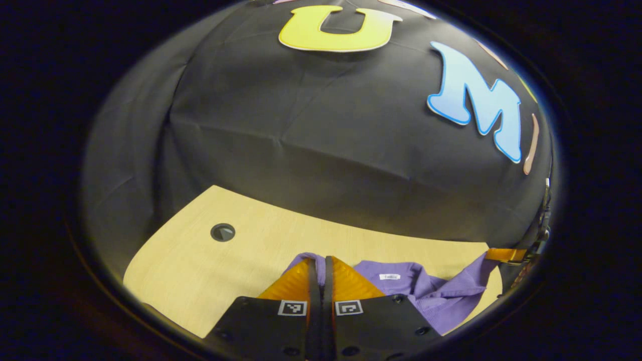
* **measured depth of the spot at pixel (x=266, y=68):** 0.297 meters.
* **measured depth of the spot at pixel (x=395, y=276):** 0.268 meters.
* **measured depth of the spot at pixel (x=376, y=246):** 0.352 meters.
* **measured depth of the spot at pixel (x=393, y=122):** 0.300 meters.
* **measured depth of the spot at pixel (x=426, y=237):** 0.419 meters.
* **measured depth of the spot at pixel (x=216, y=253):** 0.228 meters.
